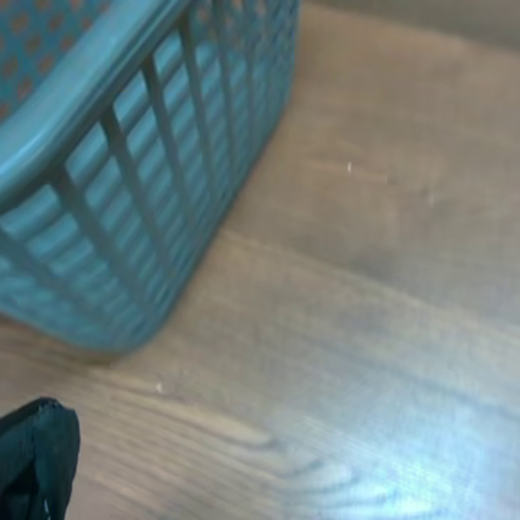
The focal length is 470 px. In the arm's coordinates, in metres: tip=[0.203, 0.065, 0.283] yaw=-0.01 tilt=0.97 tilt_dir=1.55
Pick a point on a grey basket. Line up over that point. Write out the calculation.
Grey basket: at (52, 215)
Going straight down, the gripper lands at: (288, 499)
Error right in the image ≈ -0.111 m
Error up in the image ≈ 0.107 m
Image right, in the arm's axes = (cos(yaw), sin(yaw)) = (cos(-0.01), sin(-0.01)) = (1.000, -0.010)
Image up, in the arm's axes = (-sin(yaw), cos(yaw)) = (0.010, 1.000)
Move = error right × image right + error up × image up = -0.111 × (1.000, -0.010) + 0.107 × (0.010, 1.000) = (-0.110, 0.108) m
Goal = tip + move = (0.203, 0.065) + (-0.110, 0.108) = (0.093, 0.173) m
Length of the move = √((-0.110)² + 0.108²) = 0.154 m
Lined up before moving (within 0.02 m)? 0.154 ≥ 0.02, so no
